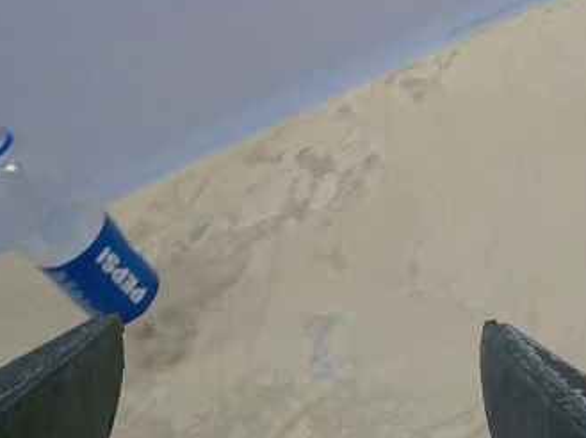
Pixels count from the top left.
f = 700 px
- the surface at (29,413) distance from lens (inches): 4.1
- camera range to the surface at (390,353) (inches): 19.1
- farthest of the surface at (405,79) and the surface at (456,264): surface at (405,79)
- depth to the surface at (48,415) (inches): 4.3
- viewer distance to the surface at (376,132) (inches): 25.1
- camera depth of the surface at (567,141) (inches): 21.7
